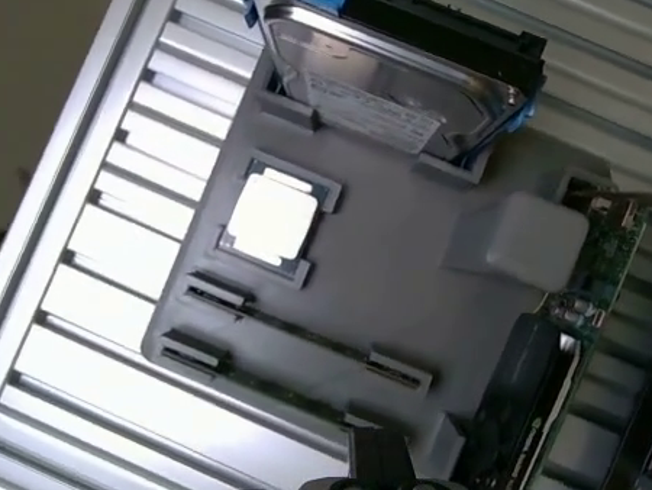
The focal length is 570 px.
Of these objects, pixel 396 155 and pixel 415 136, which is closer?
pixel 415 136

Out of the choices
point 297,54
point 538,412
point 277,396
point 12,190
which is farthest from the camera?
point 12,190

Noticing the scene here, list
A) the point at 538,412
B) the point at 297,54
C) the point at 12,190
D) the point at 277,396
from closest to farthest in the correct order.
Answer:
the point at 297,54, the point at 538,412, the point at 277,396, the point at 12,190

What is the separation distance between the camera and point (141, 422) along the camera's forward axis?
34.4cm

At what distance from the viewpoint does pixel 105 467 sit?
344mm

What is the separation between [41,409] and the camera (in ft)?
1.14

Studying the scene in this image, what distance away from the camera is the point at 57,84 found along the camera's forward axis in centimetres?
126.8

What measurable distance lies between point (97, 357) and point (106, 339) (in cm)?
1.1

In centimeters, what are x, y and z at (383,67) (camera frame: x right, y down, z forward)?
(2.0, -6.2, 19.6)

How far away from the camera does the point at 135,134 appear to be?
0.35 meters

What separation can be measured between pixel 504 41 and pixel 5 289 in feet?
1.03

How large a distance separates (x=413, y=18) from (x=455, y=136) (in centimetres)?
7.6

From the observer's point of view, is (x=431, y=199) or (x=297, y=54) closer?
(x=297, y=54)

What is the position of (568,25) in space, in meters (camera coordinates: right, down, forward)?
(0.147, -0.133, 0.340)

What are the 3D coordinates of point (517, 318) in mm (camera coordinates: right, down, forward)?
(110, 42, 326)

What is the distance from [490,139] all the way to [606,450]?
0.667 ft

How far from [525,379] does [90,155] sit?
0.28m

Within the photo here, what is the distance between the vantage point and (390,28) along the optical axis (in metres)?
0.18

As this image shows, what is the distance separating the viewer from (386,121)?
265 mm

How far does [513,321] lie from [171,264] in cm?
20.3

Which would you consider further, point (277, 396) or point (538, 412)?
point (277, 396)

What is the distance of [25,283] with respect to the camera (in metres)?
0.35

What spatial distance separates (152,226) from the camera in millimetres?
347
